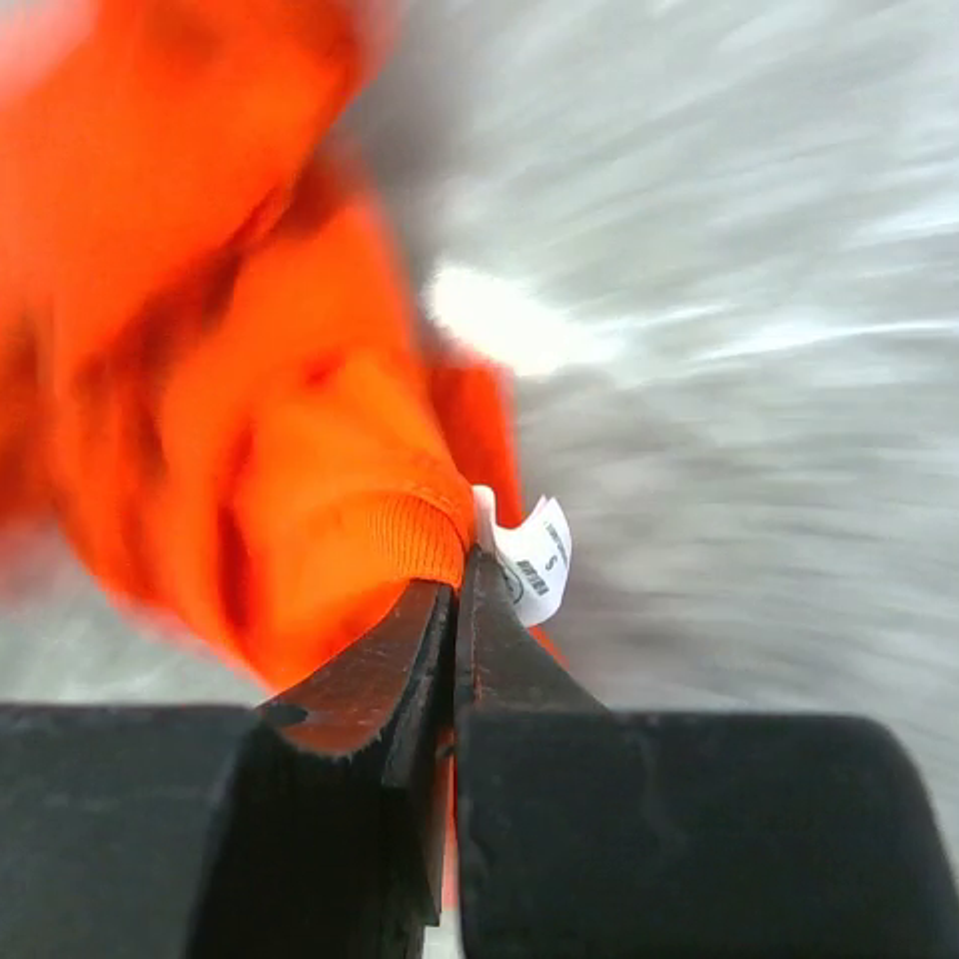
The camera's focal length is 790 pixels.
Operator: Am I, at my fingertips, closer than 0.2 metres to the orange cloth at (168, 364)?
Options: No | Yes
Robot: Yes
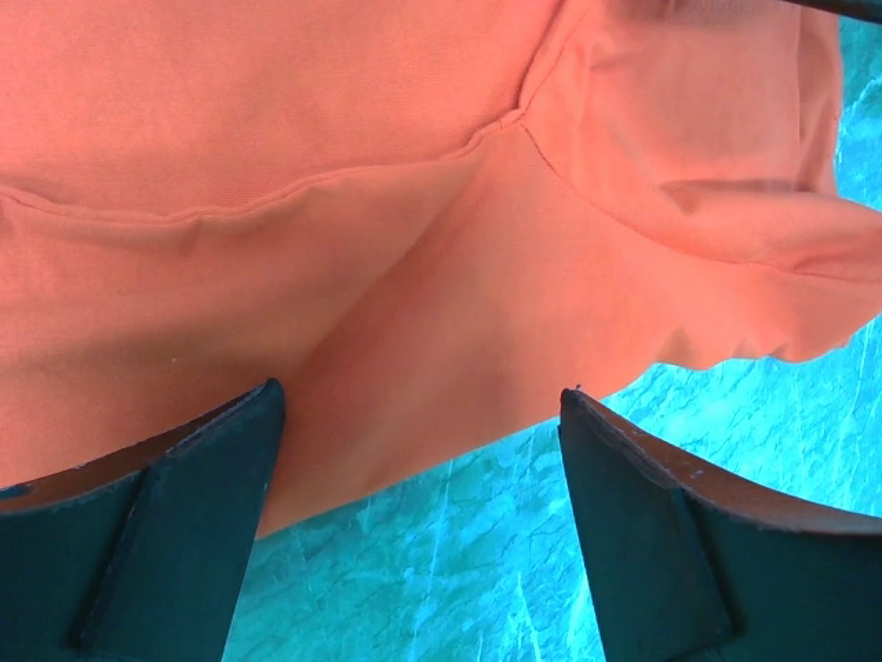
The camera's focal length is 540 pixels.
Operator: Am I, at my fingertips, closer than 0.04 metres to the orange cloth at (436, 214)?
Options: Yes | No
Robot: No
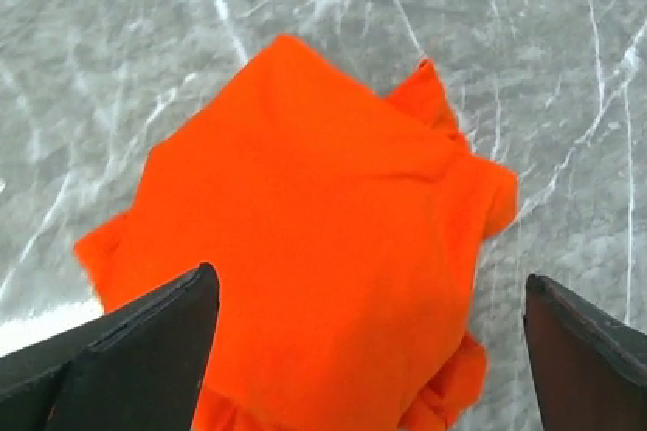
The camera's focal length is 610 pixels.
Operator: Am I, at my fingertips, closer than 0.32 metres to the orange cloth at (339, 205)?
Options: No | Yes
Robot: Yes
